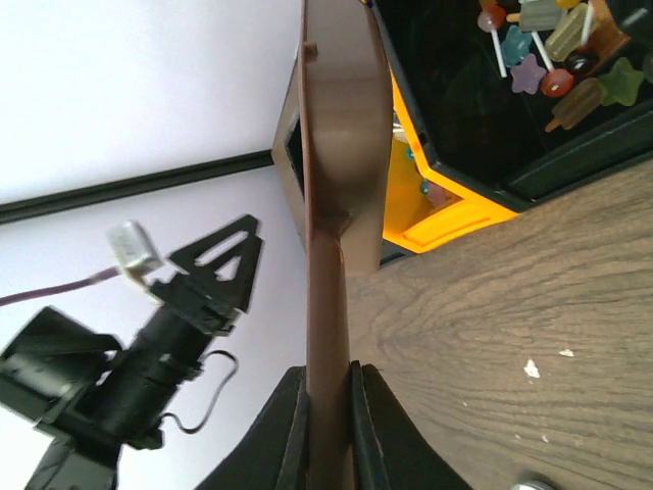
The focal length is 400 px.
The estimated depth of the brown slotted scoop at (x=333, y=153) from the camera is 10.5 cm.
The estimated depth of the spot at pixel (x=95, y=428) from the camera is 31.3 cm.
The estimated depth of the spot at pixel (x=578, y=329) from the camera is 25.7 cm.
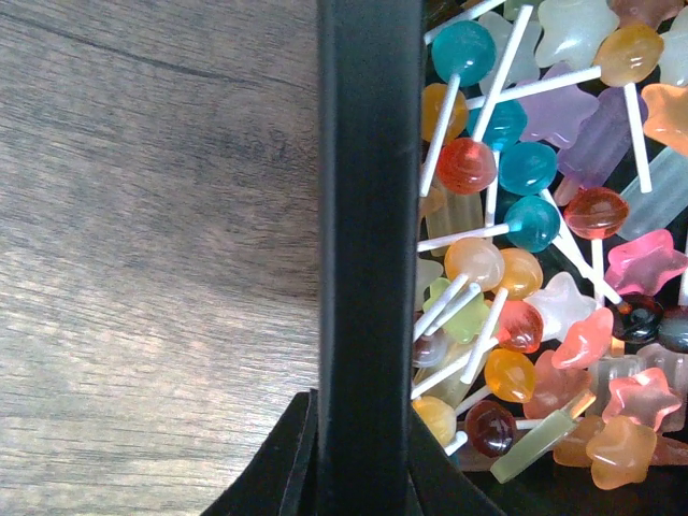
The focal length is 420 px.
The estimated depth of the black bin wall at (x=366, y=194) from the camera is 4.7 cm.
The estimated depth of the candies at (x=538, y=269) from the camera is 11.3 cm.
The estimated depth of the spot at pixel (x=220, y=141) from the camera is 11.4 cm.
